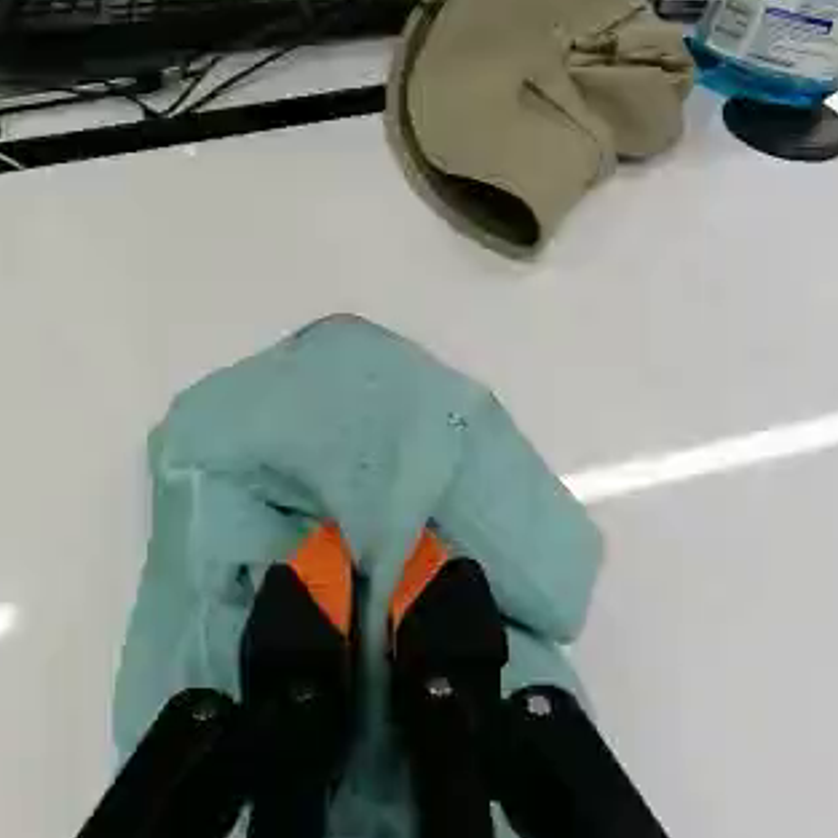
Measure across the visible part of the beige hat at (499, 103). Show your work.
True span ≈ 22.2 cm
Opposite edges: (395, 149), (674, 27)
Span in pixels = √((674 − 395)² + (149 − 27)²) = 305 px
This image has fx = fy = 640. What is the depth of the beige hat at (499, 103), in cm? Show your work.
Distance = focal length × true span ÷ span in pixels = 640 × 22.2 ÷ 305 = 46.6 cm
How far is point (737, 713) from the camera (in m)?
0.247
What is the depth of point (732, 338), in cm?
35.1
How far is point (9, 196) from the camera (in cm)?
41.7
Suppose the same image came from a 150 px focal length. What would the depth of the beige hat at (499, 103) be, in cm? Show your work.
Distance = focal length × true span ÷ span in pixels = 150 × 22.2 ÷ 305 = 10.9 cm
